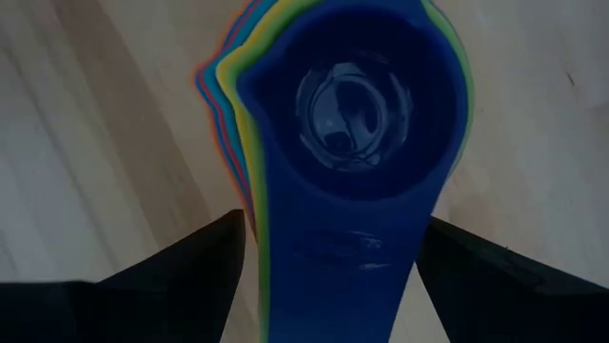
Q: How much up-down offset separates the dark navy cup near (354, 90) from the TCP's approach line in the tool frame? Reply in plain English.
A: It's 4.7 cm up.
Q: How far is the dark navy cup near (354, 90) displaced sideways from the gripper fingers? Reply in plain English.
A: Looks like 0.5 cm to the right.
